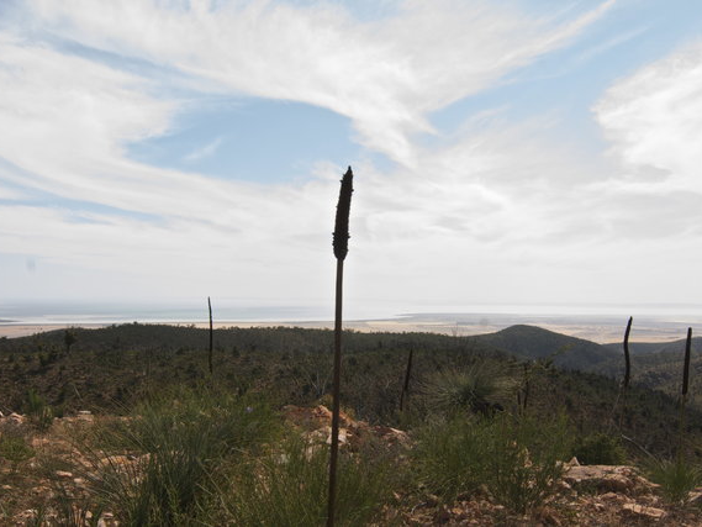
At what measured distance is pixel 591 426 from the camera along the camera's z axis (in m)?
24.3

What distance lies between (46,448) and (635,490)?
8409mm

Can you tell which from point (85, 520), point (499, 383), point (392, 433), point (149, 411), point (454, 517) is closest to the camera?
point (85, 520)

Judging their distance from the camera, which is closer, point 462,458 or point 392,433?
point 462,458

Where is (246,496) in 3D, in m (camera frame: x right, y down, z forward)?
(-0.81, 1.79, 3.91)

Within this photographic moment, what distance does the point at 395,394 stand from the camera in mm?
23519

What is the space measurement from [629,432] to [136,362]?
25797mm

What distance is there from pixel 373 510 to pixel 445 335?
203ft

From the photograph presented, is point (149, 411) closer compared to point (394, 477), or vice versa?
point (394, 477)

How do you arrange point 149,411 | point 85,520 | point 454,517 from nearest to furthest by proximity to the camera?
1. point 85,520
2. point 454,517
3. point 149,411

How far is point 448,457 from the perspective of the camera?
18.9 ft

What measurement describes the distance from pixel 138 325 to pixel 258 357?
81.5 feet

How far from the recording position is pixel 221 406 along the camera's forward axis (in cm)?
662

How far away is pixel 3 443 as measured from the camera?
758 centimetres

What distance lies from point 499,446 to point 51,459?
4763 mm

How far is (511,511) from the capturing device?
16.8ft

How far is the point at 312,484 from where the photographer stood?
4079 mm

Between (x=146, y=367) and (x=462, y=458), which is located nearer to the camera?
(x=462, y=458)

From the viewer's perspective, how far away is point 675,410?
108 ft

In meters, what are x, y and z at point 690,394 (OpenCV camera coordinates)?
(29.69, 11.49, 45.58)

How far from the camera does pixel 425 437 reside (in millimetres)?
6326

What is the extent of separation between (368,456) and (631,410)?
2987 cm

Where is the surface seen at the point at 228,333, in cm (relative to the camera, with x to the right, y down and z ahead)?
(-1202, 693, 4998)
